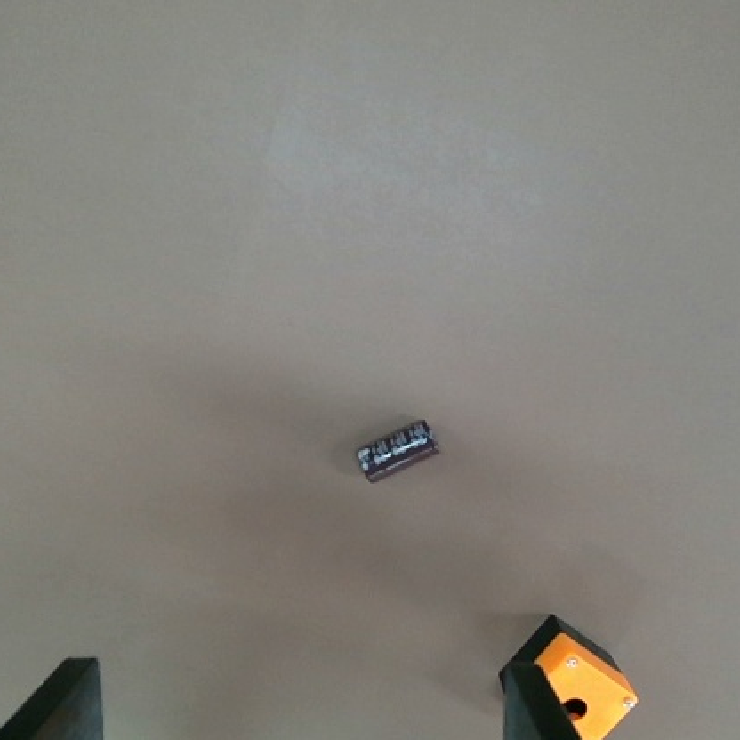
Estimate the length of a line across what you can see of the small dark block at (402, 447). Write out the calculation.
True size ~ 6.3 cm
Edge pixels: (359, 468), (432, 434)
Size in the image = sqrt((432 - 359)**2 + (468 - 434)**2) = 81 px
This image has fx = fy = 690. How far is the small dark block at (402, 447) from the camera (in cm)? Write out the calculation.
Depth = focal length * true size / size in the image = 690 * 6.3 / 81 = 53.7 cm
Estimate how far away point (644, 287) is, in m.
0.53
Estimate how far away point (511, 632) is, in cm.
60.3
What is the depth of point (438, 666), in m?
0.61
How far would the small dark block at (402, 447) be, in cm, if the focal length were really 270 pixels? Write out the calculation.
Depth = focal length * true size / size in the image = 270 * 6.3 / 81 = 21.0 cm
